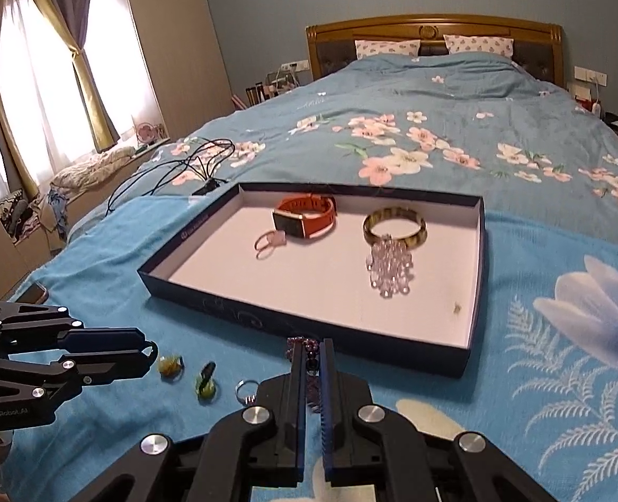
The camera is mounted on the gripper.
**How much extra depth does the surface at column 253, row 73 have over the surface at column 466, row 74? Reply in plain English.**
Something like 1.19 meters.

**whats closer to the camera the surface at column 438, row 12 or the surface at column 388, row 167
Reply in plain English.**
The surface at column 388, row 167 is nearer.

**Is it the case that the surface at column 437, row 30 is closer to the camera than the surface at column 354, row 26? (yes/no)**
yes

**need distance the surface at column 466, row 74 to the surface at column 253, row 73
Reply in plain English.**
That's roughly 1.89 meters.

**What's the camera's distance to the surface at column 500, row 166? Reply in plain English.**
0.60 meters or so.

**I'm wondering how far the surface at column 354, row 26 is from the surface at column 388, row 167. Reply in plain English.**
Looks like 1.96 meters.

